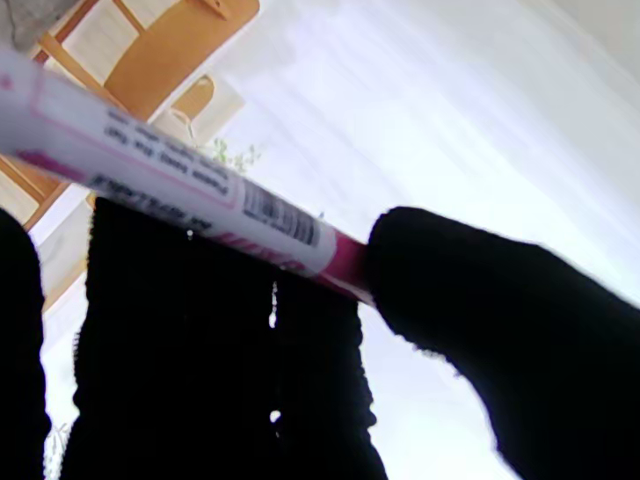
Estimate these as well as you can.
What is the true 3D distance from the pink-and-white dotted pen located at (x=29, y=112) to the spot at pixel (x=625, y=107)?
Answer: Estimated: 451 millimetres.
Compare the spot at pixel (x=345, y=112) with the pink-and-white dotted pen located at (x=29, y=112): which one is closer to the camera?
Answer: It's the pink-and-white dotted pen located at (x=29, y=112).
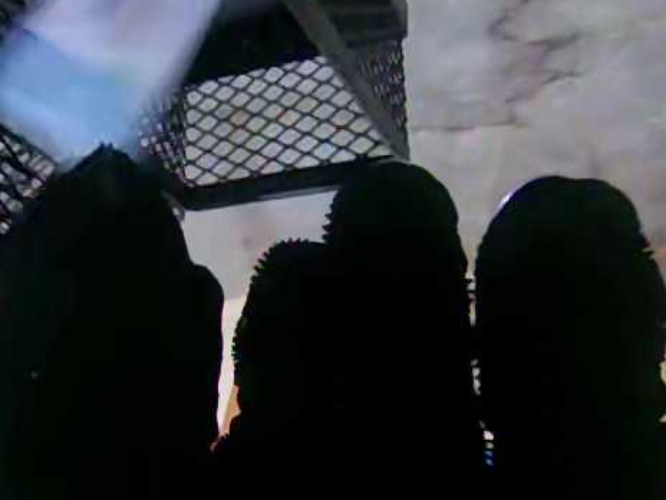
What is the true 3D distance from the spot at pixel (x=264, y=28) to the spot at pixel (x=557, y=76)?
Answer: Estimated: 79 millimetres.
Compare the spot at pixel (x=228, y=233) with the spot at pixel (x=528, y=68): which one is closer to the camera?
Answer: It's the spot at pixel (x=528, y=68).
